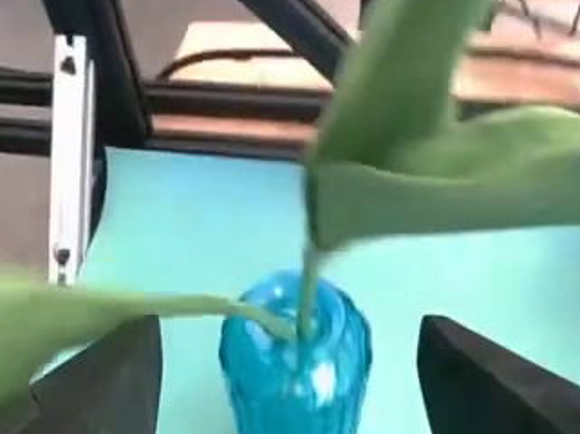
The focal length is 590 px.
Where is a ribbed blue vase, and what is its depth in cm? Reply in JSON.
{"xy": [297, 395], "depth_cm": 19.1}
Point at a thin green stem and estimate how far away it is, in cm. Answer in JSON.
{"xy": [268, 317], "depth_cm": 18.3}
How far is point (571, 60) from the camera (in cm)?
42.7
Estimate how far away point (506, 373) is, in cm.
8.0
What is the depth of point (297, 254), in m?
0.346
